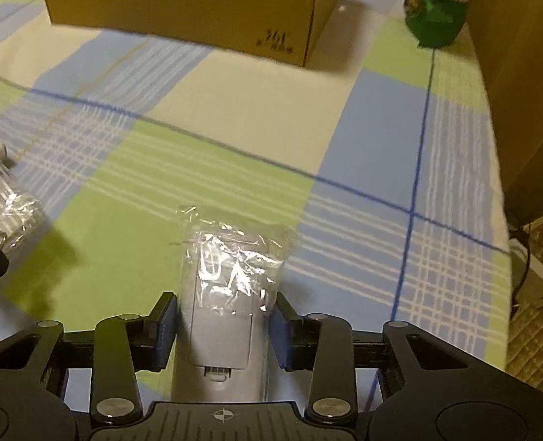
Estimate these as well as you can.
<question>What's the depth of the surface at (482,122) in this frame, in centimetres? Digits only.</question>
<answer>33.2</answer>
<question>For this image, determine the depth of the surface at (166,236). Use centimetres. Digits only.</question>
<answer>22.2</answer>
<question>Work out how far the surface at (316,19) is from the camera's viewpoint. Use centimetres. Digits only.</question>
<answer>31.0</answer>
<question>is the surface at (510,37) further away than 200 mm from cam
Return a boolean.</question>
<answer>true</answer>
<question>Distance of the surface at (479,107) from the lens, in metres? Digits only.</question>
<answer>0.348</answer>
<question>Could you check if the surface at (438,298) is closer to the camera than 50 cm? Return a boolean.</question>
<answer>true</answer>
